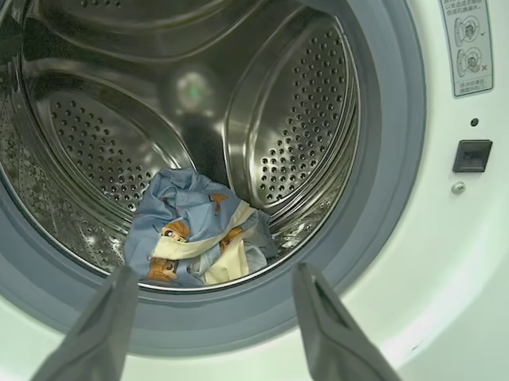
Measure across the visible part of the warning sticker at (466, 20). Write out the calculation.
Physical size: about 2.5 cm
Endpoints: (445, 24), (488, 17)
Size in the image = sqrt((488 - 445)^2 + (24 - 17)^2) = 44 px
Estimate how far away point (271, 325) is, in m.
0.300
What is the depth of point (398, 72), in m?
0.222
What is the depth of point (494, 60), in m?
0.221
